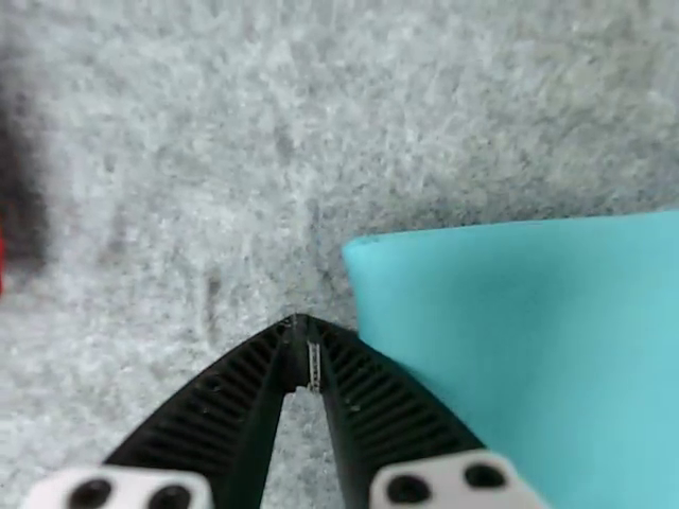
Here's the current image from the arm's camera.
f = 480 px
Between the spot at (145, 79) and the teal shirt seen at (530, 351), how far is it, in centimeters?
11.5 centimeters

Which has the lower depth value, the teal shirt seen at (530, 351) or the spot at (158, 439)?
The spot at (158, 439)

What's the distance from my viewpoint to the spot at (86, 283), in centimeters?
13.1 centimeters

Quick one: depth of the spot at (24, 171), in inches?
4.7 inches

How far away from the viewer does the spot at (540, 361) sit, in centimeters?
12.3 centimeters

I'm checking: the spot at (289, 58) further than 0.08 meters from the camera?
Yes

